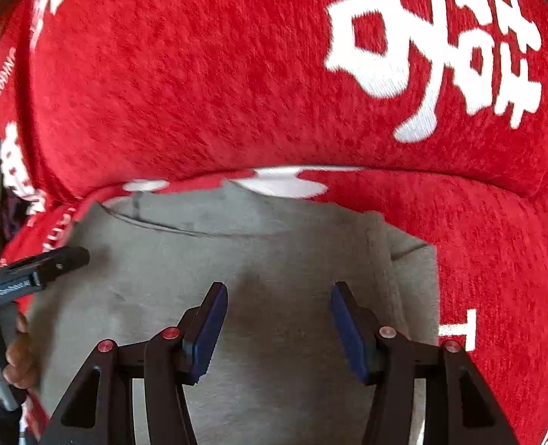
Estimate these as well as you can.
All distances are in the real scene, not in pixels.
Between the spot at pixel (x=327, y=215) and the spot at pixel (x=479, y=252), how far is it?
Answer:
approx. 13.3 centimeters
Does this frame include the sweater?
Answer:
yes
is the spot at pixel (x=141, y=110) further away than 30 centimeters from cam
Answer:
no
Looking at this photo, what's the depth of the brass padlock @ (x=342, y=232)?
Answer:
not in the image
